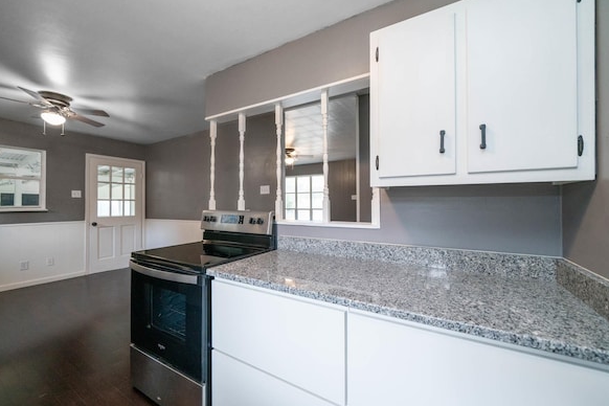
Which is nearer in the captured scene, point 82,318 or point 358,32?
point 358,32

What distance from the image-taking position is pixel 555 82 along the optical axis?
85cm

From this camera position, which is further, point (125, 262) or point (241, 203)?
point (125, 262)

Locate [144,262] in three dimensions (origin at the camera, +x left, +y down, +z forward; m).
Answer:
(0.95, 0.35, 1.55)

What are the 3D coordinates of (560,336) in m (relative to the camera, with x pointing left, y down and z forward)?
(-0.64, 0.33, 0.62)

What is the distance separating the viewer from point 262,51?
6.45 ft

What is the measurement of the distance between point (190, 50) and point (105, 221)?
13.3 feet

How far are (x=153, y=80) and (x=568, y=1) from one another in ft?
9.47

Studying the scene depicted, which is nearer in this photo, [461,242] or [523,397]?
[523,397]

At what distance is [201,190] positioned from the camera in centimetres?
432

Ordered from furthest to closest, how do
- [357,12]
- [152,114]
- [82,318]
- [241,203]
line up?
1. [152,114]
2. [82,318]
3. [241,203]
4. [357,12]

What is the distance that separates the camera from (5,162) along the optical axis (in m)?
3.71

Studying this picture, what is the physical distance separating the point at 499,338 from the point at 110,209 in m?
5.75

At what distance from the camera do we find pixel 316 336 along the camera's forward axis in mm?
981

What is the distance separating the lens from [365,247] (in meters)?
1.50

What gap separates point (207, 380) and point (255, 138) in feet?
9.71

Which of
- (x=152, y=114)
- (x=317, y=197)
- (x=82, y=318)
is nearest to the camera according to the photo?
(x=82, y=318)

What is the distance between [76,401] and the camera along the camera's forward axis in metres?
1.61

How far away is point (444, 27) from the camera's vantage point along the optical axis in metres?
1.05

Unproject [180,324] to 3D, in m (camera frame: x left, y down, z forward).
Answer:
(0.68, 0.67, 1.42)

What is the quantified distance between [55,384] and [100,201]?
3.67 metres

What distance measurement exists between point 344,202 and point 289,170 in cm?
218

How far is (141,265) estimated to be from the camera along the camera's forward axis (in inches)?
61.4
